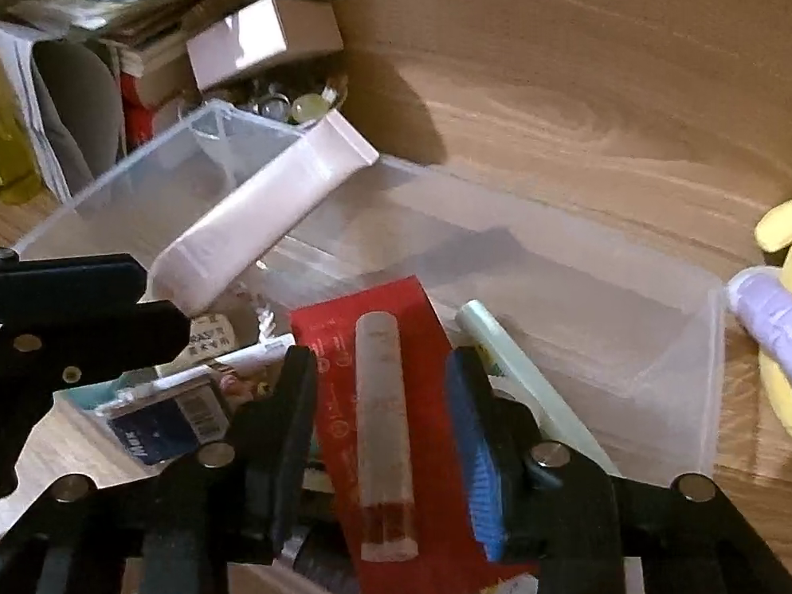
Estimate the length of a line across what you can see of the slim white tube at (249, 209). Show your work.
True size ≈ 3.0 cm
Opposite edges: (234, 191), (278, 241)
Size in pixels = √((278 − 234)² + (241 − 191)²) = 67 px
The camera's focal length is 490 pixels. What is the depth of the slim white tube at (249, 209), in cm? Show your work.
Depth = focal length × true size / size in pixels = 490 × 3.0 / 67 = 21.9 cm
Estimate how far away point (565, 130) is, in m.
0.283
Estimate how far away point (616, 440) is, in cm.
18.8
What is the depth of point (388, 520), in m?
0.118
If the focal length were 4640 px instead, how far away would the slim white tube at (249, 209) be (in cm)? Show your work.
Depth = focal length × true size / size in pixels = 4640 × 3.0 / 67 = 207.8 cm
